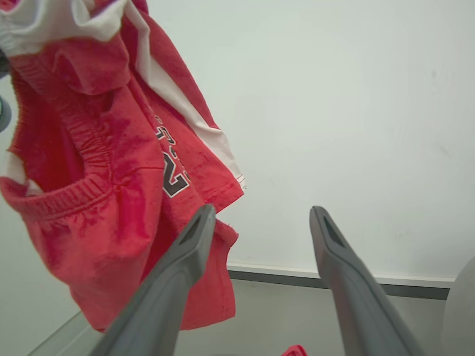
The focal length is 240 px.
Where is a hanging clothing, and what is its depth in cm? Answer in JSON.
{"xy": [97, 173], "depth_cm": 14.1}
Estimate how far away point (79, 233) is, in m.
0.13
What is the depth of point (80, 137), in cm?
13.9
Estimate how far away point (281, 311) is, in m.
0.74
